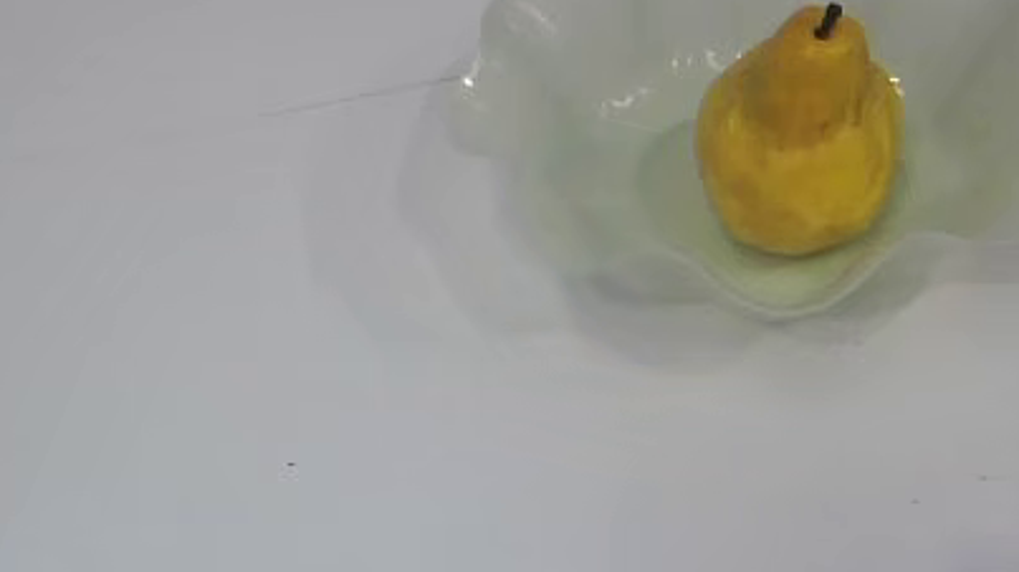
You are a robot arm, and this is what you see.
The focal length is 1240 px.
1. If this photo were rotated 360 degrees, which side would the yellow pear be on, left or right?
Right
2. Which half of the photo should I crop off to remove the yellow pear, left or right?
Right
